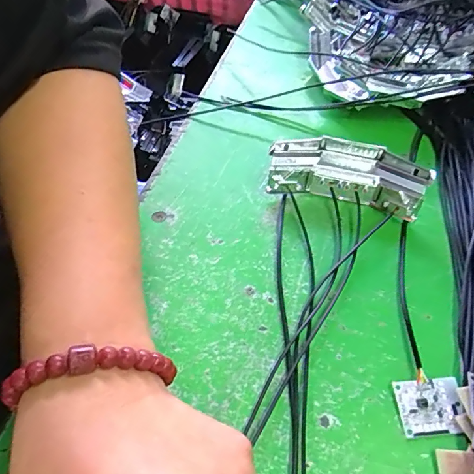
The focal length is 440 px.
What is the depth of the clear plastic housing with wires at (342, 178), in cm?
28.6
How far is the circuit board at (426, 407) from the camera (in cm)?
21.0
